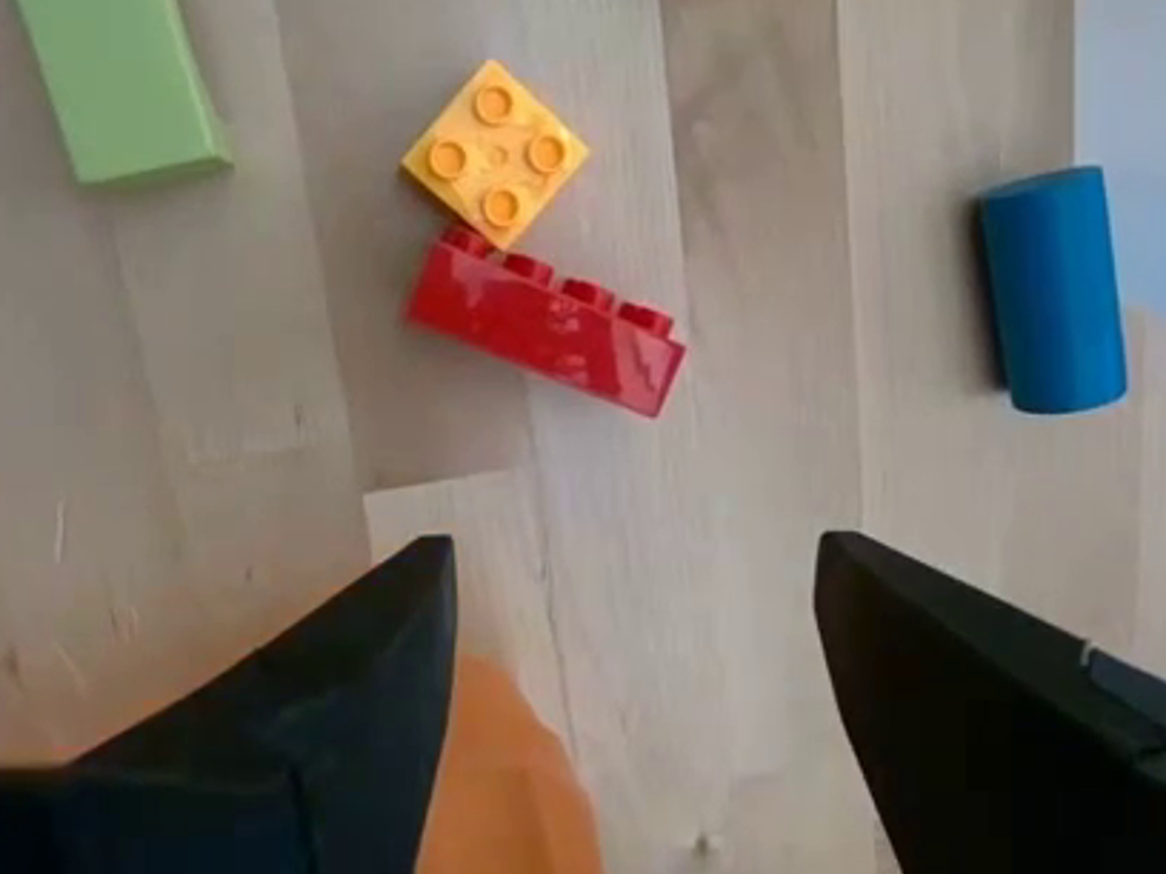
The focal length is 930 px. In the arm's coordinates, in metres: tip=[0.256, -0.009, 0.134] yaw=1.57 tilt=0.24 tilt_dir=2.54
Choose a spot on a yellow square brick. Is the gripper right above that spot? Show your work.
Yellow square brick: at (501, 147)
Going straight down, the gripper lands at: (520, 421)
Gap right in the image ≈ -0.006 m
Gap up in the image ≈ 0.068 m
Image right, in the arm's axes = (cos(yaw), sin(yaw)) = (cos(1.57), sin(1.57)) = (0.001, 1.000)
Image up, in the arm's axes = (-sin(yaw), cos(yaw)) = (-1.000, 0.001)
Move = gap right * image right + gap up * image up = -0.006 * (0.001, 1.000) + 0.068 * (-1.000, 0.001) = (-0.068, -0.006) m
New position = tip + move = (0.256, -0.009) + (-0.068, -0.006) = (0.188, -0.015) m
Distance to move = sqrt((-0.068)^2 + (-0.006)^2) = 0.068 m
Lined up (within 0.02 m)? 0.068 >= 0.02, so no
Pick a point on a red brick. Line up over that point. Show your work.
Red brick: at (550, 327)
Going straight down, the gripper lands at: (520, 421)
Gap right in the image ≈ 0.004 m
Gap up in the image ≈ 0.027 m
Image right, in the arm's axes = (cos(yaw), sin(yaw)) = (cos(1.57), sin(1.57)) = (0.001, 1.000)
Image up, in the arm's axes = (-sin(yaw), cos(yaw)) = (-1.000, 0.001)
Move = gap right * image right + gap up * image up = 0.004 * (0.001, 1.000) + 0.027 * (-1.000, 0.001) = (-0.027, 0.004) m
New position = tip + move = (0.256, -0.009) + (-0.027, 0.004) = (0.229, -0.005) m
Distance to move = sqrt((-0.027)^2 + 0.004^2) = 0.027 m
Lined up already (within 0.02 m)? 0.027 >= 0.02, so no
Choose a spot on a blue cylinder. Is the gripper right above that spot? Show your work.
Blue cylinder: at (1055, 287)
Going straight down, the gripper lands at: (520, 421)
Gap right in the image ≈ 0.139 m
Gap up in the image ≈ 0.037 m
Image right, in the arm's axes = (cos(yaw), sin(yaw)) = (cos(1.57), sin(1.57)) = (0.001, 1.000)
Image up, in the arm's axes = (-sin(yaw), cos(yaw)) = (-1.000, 0.001)
Move = gap right * image right + gap up * image up = 0.139 * (0.001, 1.000) + 0.037 * (-1.000, 0.001) = (-0.037, 0.139) m
New position = tip + move = (0.256, -0.009) + (-0.037, 0.139) = (0.219, 0.130) m
Distance to move = sqrt((-0.037)^2 + 0.139^2) = 0.144 m
Lined up (within 0.02 m)? 0.144 >= 0.02, so no
